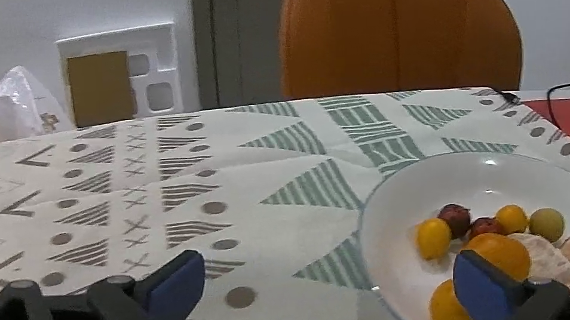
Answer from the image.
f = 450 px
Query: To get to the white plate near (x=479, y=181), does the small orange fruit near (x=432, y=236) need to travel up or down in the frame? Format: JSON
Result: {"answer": "up"}
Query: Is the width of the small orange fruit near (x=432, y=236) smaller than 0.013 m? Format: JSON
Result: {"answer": false}
